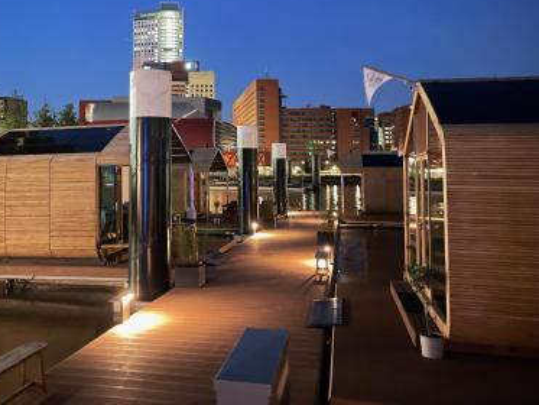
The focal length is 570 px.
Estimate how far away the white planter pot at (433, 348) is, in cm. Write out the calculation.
Endpoints: (431, 335), (431, 359)
Real span ≈ 24.5 cm
Span in pixels = 359 - 335 = 24 px
Depth = focal length × real span / span in pixels = 570 × 24.5 / 24 = 581.9 cm
